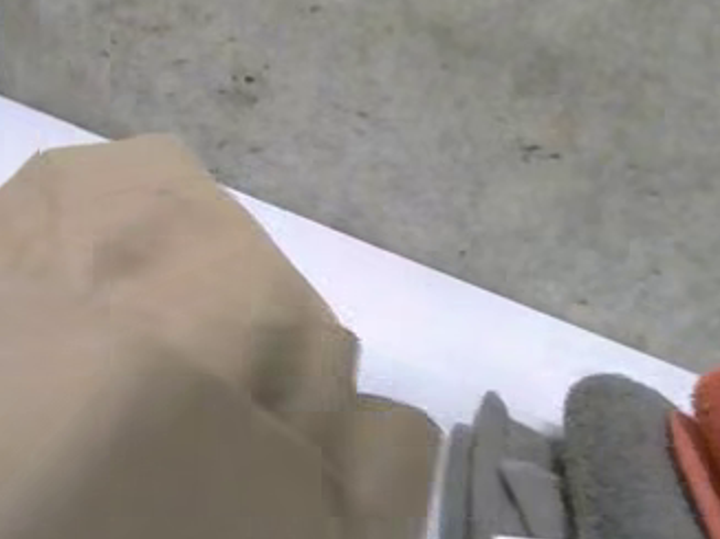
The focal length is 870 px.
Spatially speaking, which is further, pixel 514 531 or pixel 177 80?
pixel 177 80

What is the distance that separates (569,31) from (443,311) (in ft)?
0.671

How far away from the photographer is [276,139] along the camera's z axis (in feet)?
1.996

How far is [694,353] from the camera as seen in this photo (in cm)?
64.3

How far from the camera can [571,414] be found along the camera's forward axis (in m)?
0.391

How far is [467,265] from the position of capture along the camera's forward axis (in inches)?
24.84

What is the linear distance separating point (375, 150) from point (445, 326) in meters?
0.142

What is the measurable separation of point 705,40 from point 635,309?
0.198 metres

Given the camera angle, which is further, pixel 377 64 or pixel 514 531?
pixel 377 64

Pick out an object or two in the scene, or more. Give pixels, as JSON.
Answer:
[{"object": "tan garment", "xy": [20, 441]}]

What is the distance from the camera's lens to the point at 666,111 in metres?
0.580

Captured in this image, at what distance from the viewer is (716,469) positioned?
0.330m

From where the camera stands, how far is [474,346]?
0.528 meters

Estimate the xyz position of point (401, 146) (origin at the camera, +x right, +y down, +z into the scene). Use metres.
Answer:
(0.030, -0.087, 0.603)

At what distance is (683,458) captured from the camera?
1.142 feet

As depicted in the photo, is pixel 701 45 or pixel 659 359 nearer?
pixel 701 45

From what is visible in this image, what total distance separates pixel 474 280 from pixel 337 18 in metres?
0.211

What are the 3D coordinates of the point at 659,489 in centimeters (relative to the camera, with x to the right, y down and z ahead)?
(10.9, 7.9, 31.9)
